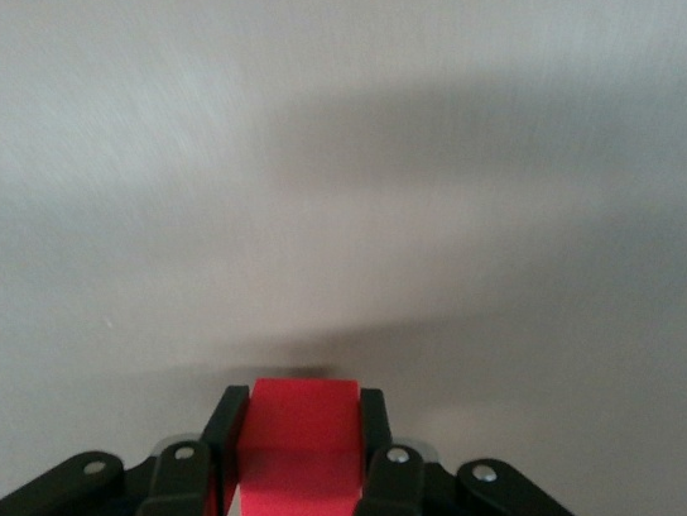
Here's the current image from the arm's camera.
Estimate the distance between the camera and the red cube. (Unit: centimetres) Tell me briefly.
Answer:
Close to 13.3 cm.
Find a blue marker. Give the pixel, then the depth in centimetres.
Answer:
There isn't a blue marker in this view.
